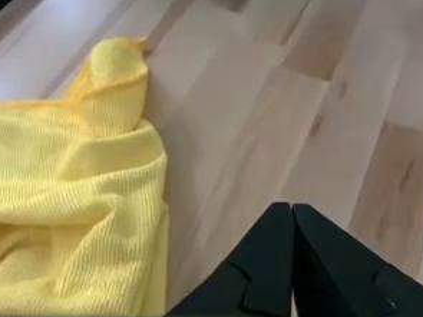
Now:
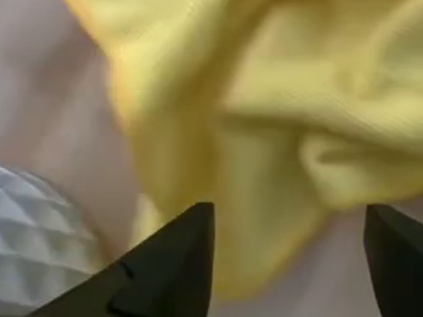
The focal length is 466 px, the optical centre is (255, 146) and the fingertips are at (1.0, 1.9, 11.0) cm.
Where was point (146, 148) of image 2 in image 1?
out of view
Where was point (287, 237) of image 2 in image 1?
out of view
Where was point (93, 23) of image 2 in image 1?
out of view
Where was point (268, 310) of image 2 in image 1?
out of view
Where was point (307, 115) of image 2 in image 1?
[16, 310]
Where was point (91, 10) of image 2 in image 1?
out of view
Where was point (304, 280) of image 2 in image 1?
out of view
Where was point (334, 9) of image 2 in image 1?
[51, 248]
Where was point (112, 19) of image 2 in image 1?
out of view
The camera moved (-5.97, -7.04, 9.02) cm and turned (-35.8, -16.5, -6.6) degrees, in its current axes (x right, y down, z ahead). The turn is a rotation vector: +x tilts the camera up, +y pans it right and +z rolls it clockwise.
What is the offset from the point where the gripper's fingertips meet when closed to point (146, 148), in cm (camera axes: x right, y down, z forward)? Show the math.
Same point in image 1: out of view, so can't triangulate
Depth ≈ 15.0 cm
Right of the camera = (x - centre x) · depth / focal length = (146 - 255) · 15.0 / 466 = -3.5 cm
Down from the camera = (y - centre y) · depth / focal length = (148 - 146) · 15.0 / 466 = 0.1 cm
From the fingertips = (right, down, depth) - fingertips = (-3.5, 0.1, 15.0) - (1.0, 1.9, 11.0) = (-4.5, -1.8, 4.0) cm
If I closed now, would that point be between the fingertips? no
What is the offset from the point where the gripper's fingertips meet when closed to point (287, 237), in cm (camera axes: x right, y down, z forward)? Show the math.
Same point in image 1: out of view, so can't triangulate
Depth ≈ 16.9 cm
Right of the camera = (x - centre x) · depth / focal length = (287 - 255) · 16.9 / 466 = 1.2 cm
Down from the camera = (y - centre y) · depth / focal length = (237 - 146) · 16.9 / 466 = 3.3 cm
From the fingertips = (right, down, depth) - fingertips = (1.2, 3.3, 16.9) - (1.0, 1.9, 11.0) = (0.2, 1.4, 5.9) cm
If I closed now, would that point be between the fingertips? no
